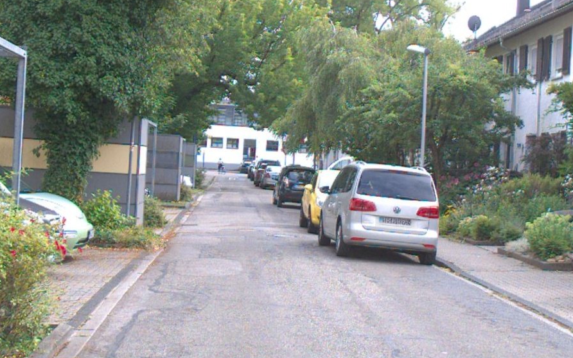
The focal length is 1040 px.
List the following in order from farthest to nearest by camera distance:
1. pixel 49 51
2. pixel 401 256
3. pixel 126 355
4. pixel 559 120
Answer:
pixel 559 120 > pixel 401 256 > pixel 49 51 > pixel 126 355

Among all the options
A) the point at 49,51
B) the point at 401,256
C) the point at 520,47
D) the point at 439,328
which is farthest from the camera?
the point at 520,47

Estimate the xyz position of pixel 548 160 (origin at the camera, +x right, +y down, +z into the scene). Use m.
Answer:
(7.06, -0.49, 28.24)

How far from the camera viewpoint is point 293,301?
1169 cm

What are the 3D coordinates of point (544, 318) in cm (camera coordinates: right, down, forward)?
(296, 153, 1205)

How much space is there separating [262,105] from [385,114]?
996 inches

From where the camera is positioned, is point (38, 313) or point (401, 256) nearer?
point (38, 313)

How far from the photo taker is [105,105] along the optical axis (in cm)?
1850

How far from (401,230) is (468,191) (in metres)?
11.8

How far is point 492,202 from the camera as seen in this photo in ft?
78.5

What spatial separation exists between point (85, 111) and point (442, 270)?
668cm

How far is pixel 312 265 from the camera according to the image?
1624 cm

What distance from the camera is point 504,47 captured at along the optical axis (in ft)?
111

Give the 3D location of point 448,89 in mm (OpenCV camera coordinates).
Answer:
(4669, -2473, 30136)

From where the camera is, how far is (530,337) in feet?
33.7

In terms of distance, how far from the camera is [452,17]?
3126 inches

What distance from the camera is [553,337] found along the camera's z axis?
10469 mm

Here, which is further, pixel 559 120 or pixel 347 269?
pixel 559 120

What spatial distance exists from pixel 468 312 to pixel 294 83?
4287cm

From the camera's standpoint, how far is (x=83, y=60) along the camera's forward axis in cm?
1749

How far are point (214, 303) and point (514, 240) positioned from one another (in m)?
9.88

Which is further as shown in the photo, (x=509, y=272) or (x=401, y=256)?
(x=401, y=256)

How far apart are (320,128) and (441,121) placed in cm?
705
